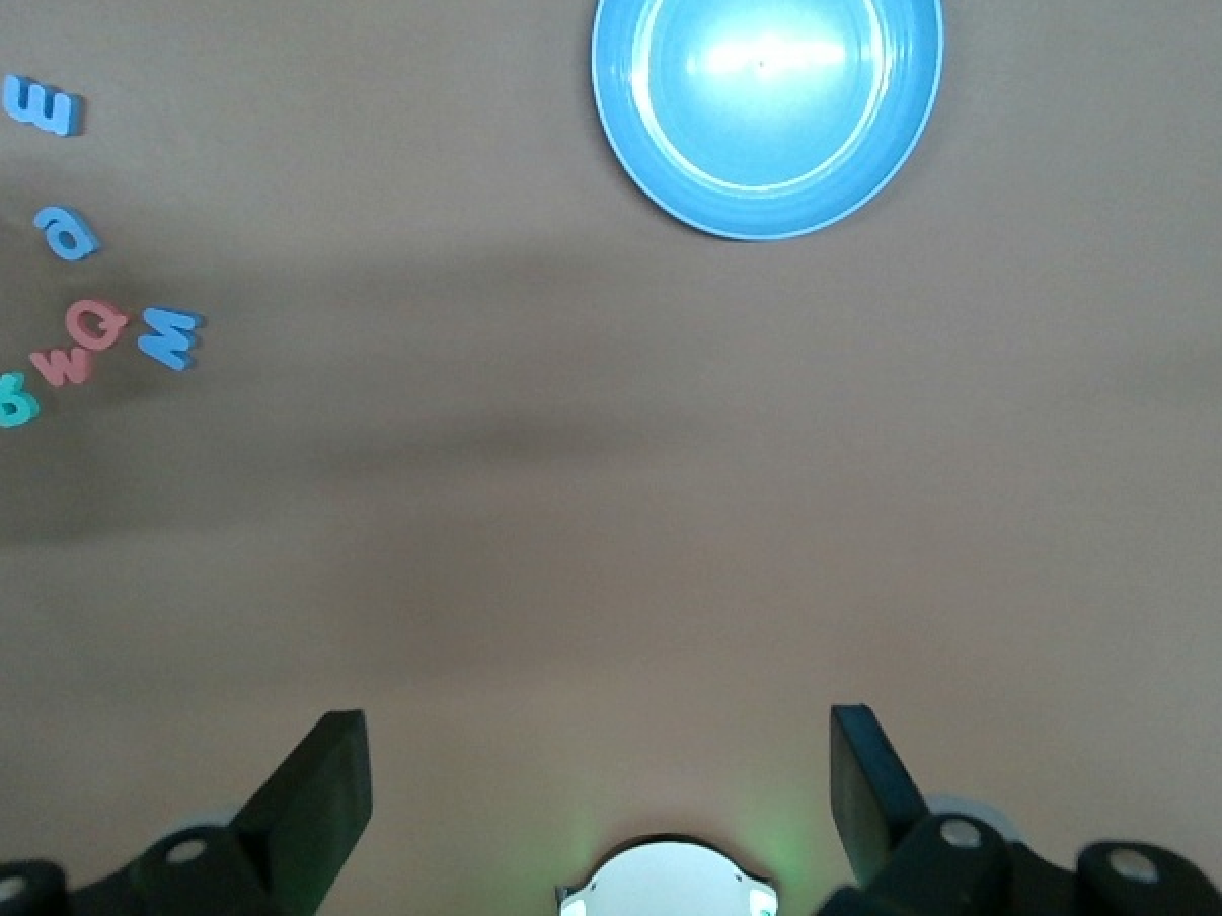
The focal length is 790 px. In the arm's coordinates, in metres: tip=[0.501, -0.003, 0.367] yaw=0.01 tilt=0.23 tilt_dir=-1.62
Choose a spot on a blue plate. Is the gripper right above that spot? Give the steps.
Blue plate: at (767, 73)
Where the gripper would land: (637, 334)
Gap right in the image ≈ 0.079 m
Gap up in the image ≈ 0.156 m
Image right, in the arm's axes = (cos(yaw), sin(yaw)) = (cos(0.01), sin(0.01)) = (1.000, 0.010)
Image up, in the arm's axes = (-sin(yaw), cos(yaw)) = (-0.010, 1.000)
Move = gap right · image right + gap up · image up = 0.079 · (1.000, 0.010) + 0.156 · (-0.010, 1.000) = (0.077, 0.157) m
Target = tip + move = (0.501, -0.003) + (0.077, 0.157) = (0.578, 0.154) m
Length of the move = √(0.077² + 0.157²) = 0.175 m
Lined up (within 0.02 m)? 0.175 ≥ 0.02, so no
